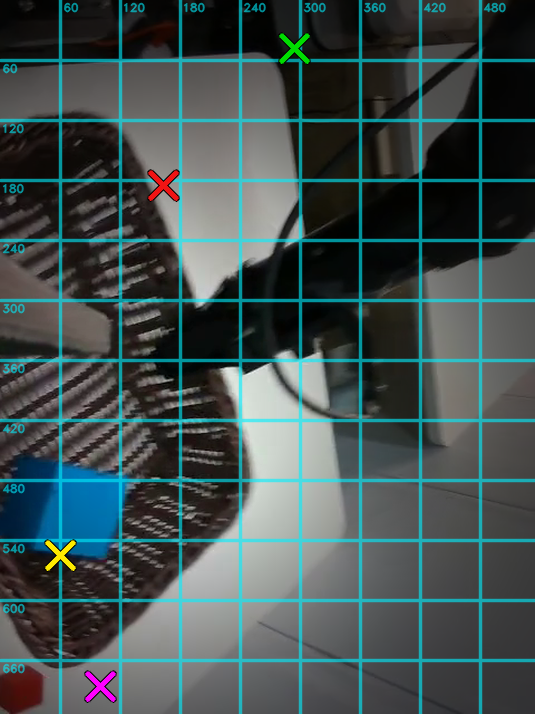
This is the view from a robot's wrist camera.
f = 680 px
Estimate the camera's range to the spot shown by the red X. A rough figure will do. I'd estimate 28 in.
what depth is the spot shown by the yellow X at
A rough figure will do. The camera is 18 in from the spot shown by the yellow X.
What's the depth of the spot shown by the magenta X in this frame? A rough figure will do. Roughly 28 in.
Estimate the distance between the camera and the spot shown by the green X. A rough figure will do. Roughly 67 in.
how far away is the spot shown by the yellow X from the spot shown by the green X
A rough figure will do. I'd say 61 in.
